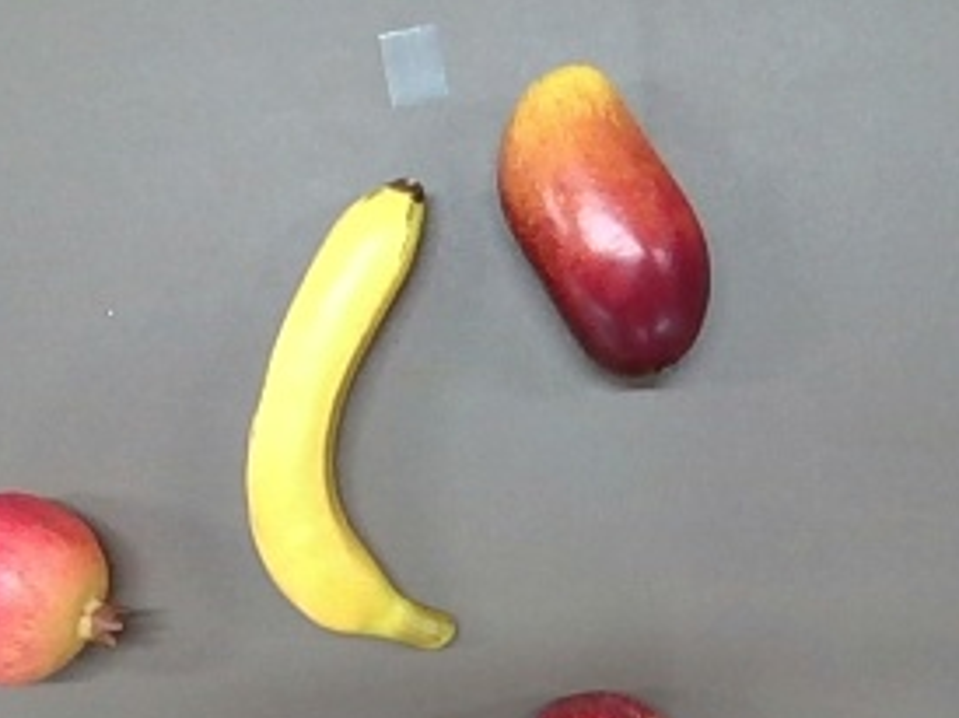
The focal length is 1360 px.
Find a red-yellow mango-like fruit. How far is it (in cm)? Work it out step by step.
Pixel: (603, 215)
Edges: (526, 94), (683, 355)
Apparent size = sqrt((683 - 526)^2 + (355 - 94)^2) = 305 px
True size ≈ 11.6 cm
Distance from the camera = focal length * true size / apparent size = 1360 * 11.6 / 305 = 51.7 cm
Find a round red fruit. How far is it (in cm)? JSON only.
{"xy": [8, 586], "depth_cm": 52.1}
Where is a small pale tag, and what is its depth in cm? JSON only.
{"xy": [418, 64], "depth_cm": 55.0}
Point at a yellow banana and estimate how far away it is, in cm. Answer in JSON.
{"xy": [327, 429], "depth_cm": 54.4}
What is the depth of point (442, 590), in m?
0.576
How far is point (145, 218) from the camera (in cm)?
56.3
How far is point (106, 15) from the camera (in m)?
0.552
